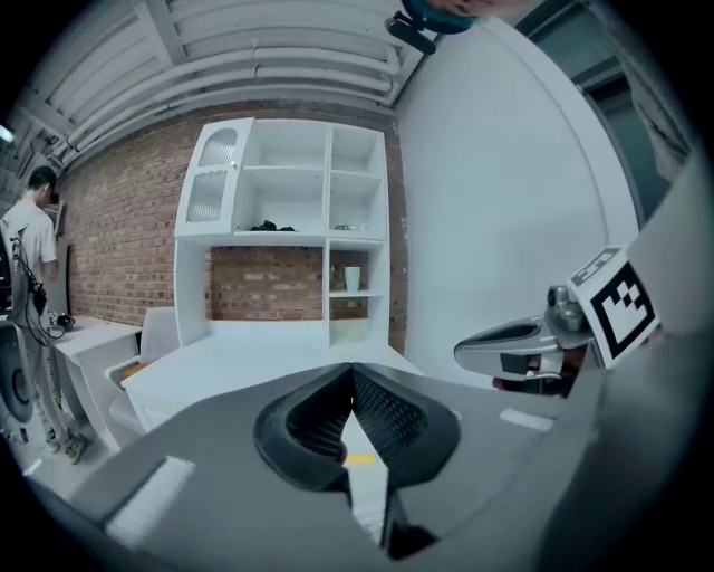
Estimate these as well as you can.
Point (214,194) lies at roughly 56.5 cm from the camera.
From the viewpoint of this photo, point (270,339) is 80.8 cm away.
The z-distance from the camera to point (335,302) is 104.1 cm.
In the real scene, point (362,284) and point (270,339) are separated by 62.5 cm, point to point.
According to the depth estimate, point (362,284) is 106.9 cm from the camera.
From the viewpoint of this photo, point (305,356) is 64.3 cm away.
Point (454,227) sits 78.1 cm from the camera.
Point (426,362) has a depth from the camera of 98.1 cm.
